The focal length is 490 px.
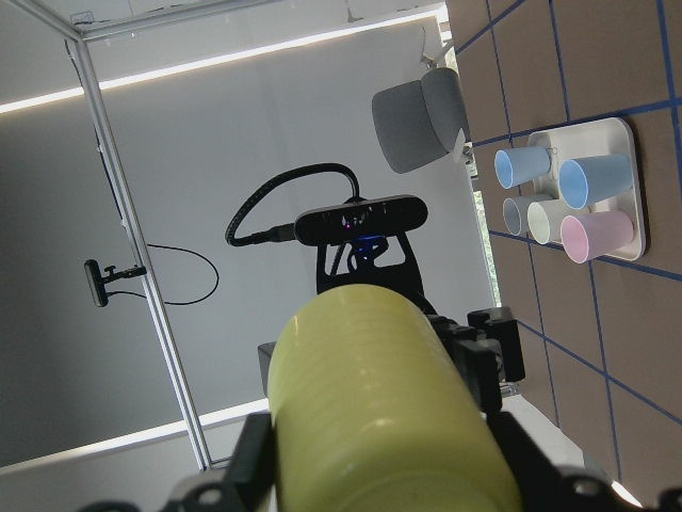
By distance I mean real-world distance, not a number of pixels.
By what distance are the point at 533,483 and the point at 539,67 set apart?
3.119 ft

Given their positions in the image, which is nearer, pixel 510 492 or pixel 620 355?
pixel 510 492

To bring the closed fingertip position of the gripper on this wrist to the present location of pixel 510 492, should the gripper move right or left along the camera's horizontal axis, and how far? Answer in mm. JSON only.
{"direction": "right", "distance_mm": 25}

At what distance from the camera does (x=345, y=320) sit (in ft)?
0.54

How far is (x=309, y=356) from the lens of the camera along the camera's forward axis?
155 millimetres

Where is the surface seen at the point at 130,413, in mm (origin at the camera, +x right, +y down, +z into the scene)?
(-1184, 876, 2686)

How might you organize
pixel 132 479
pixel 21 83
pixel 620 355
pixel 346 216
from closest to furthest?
1. pixel 346 216
2. pixel 620 355
3. pixel 21 83
4. pixel 132 479

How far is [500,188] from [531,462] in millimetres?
1181

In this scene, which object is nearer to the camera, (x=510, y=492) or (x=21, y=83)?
(x=510, y=492)

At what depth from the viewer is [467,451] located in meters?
0.11

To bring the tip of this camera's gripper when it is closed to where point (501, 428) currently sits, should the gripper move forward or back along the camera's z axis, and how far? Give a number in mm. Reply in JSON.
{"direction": "back", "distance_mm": 21}

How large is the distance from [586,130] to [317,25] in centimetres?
189.0

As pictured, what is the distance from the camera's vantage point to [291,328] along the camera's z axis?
0.586ft

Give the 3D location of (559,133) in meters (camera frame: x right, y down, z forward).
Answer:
(0.389, -0.217, 0.899)

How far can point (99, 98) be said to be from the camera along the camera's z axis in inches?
47.32

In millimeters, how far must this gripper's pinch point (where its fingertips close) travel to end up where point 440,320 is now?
104

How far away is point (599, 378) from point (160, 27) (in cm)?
133.1

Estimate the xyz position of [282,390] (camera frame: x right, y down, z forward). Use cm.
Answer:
(-2.0, 4.3, 15.3)

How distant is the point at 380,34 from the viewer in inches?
94.78

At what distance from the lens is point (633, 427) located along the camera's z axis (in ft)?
2.97

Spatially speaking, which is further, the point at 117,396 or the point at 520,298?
the point at 117,396

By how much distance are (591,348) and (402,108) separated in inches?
62.42

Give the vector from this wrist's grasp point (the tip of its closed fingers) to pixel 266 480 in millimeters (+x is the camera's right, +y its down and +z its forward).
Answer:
(-31, -3, -35)

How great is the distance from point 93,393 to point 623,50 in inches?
111.95

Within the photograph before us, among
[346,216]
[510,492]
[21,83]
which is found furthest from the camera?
[21,83]

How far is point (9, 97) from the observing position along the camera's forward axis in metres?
2.38

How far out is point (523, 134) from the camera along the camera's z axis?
3.424 ft
